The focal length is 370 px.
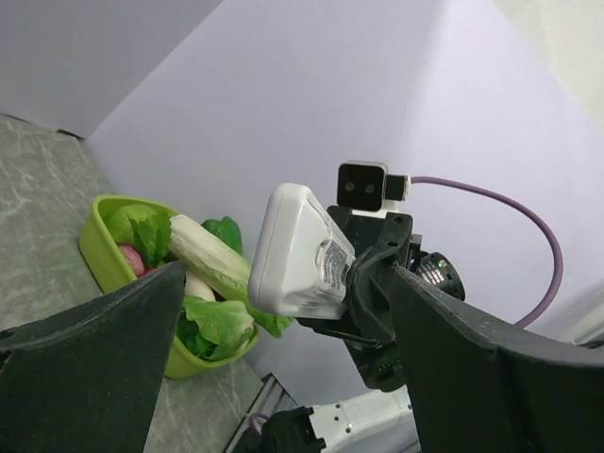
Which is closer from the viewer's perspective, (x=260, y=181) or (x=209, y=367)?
(x=209, y=367)

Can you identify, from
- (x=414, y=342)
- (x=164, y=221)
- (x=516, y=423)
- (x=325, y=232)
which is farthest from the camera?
(x=164, y=221)

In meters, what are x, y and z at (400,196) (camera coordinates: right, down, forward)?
(0.089, -0.029, 0.328)

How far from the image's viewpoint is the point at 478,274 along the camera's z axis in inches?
29.54

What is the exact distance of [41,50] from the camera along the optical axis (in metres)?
0.656

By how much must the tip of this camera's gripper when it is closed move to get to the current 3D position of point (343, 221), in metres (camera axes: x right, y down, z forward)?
(0.040, -0.024, 0.142)

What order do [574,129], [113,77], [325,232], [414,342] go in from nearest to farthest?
[414,342] → [325,232] → [574,129] → [113,77]

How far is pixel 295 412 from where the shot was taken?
0.523 meters

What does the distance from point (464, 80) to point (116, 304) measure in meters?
0.805

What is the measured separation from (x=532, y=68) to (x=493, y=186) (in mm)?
239

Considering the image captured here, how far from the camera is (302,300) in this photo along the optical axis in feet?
0.461

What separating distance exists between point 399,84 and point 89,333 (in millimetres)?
788

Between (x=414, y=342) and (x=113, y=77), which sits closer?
(x=414, y=342)

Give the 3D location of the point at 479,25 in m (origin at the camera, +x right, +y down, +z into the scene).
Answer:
(0.355, -0.404, 0.724)

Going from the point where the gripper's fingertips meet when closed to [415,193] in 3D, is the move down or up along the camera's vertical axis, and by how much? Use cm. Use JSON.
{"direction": "up", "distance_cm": 9.0}

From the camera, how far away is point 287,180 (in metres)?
0.808

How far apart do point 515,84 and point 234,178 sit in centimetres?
60.7

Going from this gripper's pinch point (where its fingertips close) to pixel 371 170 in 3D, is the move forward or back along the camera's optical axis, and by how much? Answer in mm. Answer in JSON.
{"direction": "forward", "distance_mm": 172}

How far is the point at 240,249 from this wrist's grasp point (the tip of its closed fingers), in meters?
0.663

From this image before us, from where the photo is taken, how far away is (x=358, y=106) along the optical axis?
77.3 centimetres

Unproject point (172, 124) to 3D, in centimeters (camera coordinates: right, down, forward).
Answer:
(-29.7, -24.2, 85.0)

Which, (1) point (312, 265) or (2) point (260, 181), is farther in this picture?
(2) point (260, 181)

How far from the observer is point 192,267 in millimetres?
679

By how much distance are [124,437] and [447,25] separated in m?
0.858

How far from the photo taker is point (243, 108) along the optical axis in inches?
32.19

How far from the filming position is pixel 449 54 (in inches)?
29.00

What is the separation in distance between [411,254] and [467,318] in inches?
8.44
